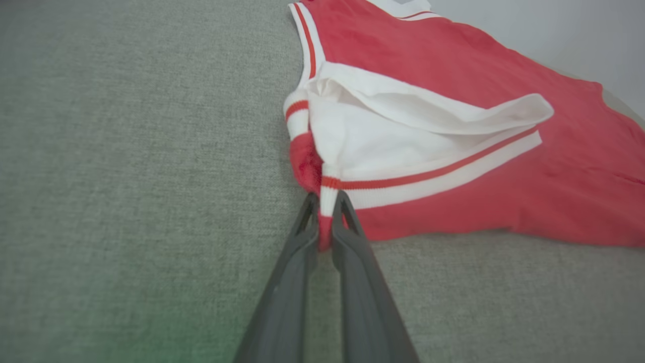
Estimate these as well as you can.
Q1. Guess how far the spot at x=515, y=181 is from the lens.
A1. The spot at x=515, y=181 sits about 14.9 cm away.

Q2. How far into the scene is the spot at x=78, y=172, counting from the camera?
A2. That's 9.0 cm.

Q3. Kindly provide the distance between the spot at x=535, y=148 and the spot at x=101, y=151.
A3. Approximately 25.3 cm.

